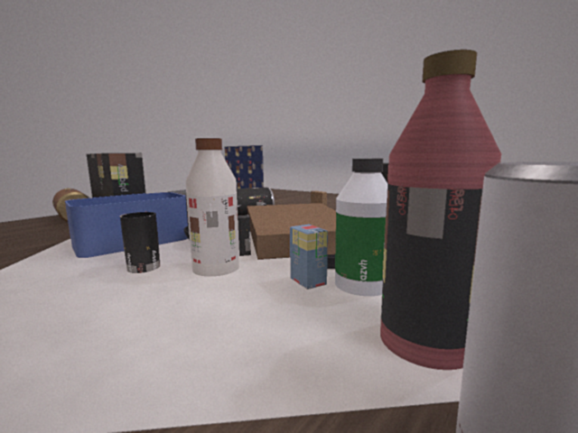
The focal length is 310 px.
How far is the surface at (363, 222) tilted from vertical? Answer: 0°
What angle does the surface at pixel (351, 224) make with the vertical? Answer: 0°
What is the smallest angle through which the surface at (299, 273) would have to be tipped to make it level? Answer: 90°
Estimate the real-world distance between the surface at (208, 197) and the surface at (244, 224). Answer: 91mm
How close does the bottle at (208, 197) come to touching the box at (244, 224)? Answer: 18mm
